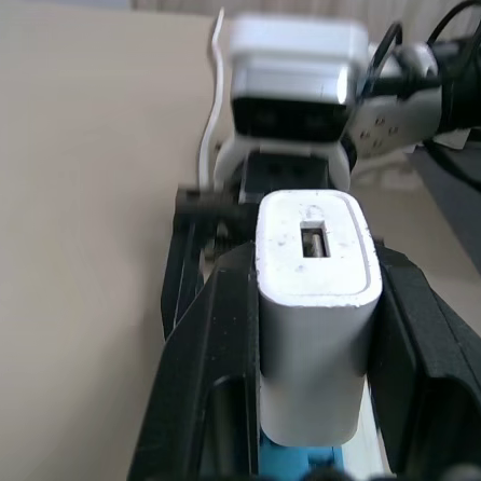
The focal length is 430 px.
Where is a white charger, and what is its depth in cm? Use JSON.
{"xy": [318, 264], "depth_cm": 7.8}
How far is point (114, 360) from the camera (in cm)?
18.5
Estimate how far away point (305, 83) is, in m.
0.139
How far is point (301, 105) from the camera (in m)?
0.143
